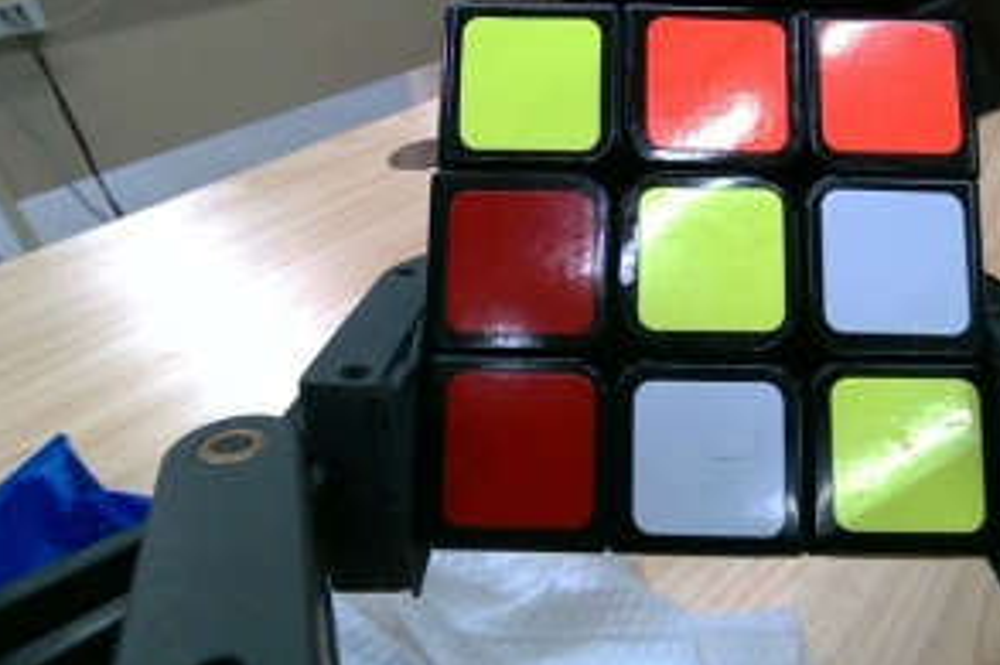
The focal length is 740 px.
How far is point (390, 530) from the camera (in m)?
0.076
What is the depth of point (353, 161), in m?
0.467
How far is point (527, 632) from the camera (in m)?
0.170
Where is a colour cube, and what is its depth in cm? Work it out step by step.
Location: (708, 387)
Edge pixels: (431, 274), (981, 284)
Apparent size = √((981 − 431)² + (284 − 274)²) = 550 px
True size ≈ 6.0 cm
Depth = focal length × true size ÷ apparent size = 740 × 6.0 ÷ 550 = 8.1 cm
